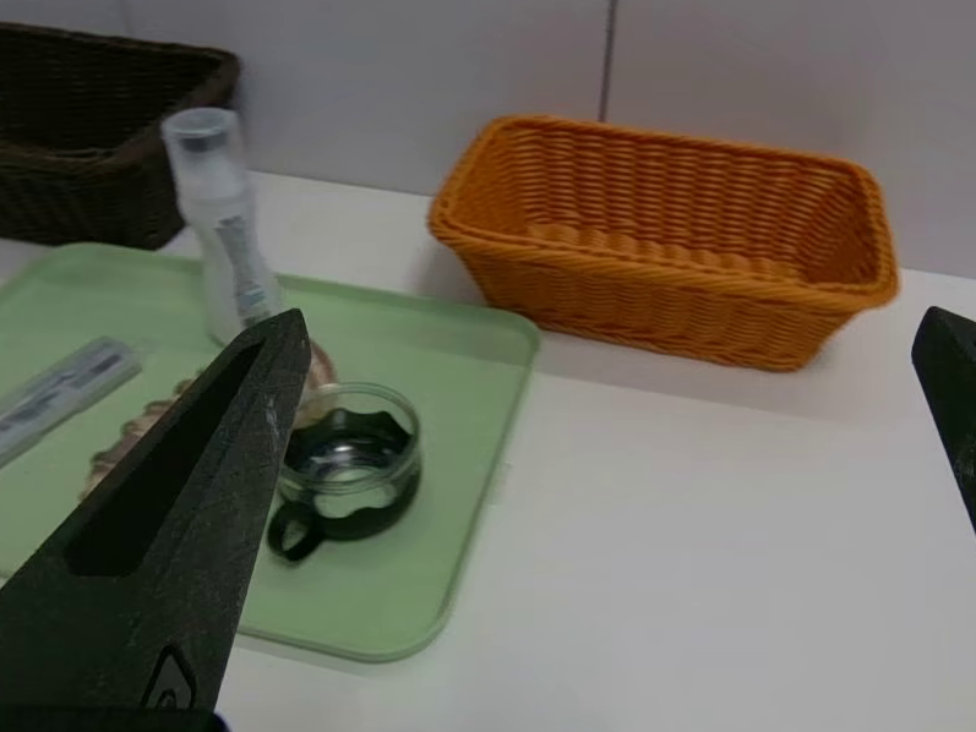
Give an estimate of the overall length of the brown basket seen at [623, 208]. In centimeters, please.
The longest side of the brown basket seen at [623, 208] is approximately 29 centimeters.
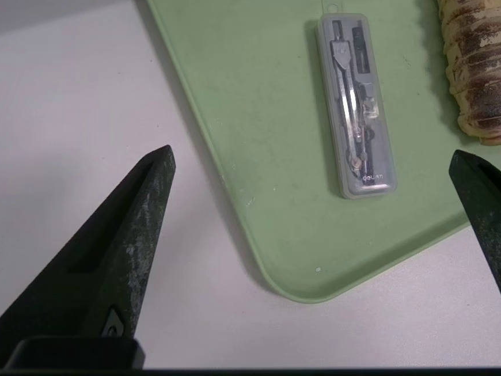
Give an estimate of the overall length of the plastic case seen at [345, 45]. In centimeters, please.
The longest side of the plastic case seen at [345, 45] is approximately 12 centimeters.
